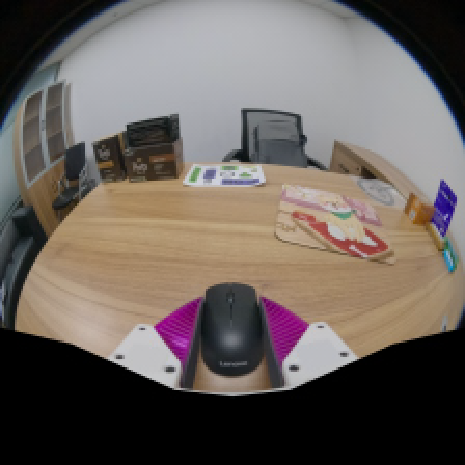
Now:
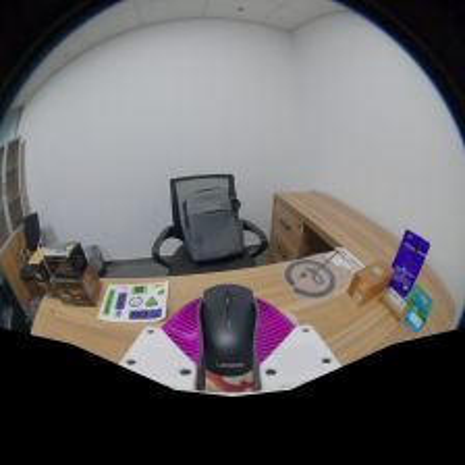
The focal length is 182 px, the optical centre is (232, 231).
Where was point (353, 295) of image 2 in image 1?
[409, 212]
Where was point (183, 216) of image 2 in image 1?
[253, 141]
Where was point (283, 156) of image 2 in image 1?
[342, 113]
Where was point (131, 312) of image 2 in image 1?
[224, 180]
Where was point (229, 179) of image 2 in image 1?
[296, 118]
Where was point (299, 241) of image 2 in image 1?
hidden
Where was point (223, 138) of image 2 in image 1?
[289, 85]
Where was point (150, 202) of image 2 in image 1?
[213, 132]
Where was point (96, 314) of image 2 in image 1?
[179, 182]
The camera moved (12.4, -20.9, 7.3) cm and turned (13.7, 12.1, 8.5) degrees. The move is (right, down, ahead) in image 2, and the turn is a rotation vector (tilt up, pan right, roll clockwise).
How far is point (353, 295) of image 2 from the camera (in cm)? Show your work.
Same point in image 1: (409, 212)
Lens distortion: too large to triangulate
Estimated depth ≈ 38.9 cm
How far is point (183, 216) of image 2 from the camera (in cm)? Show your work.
Same point in image 1: (253, 141)
Lens distortion: too large to triangulate
Estimated depth ≈ 105.9 cm
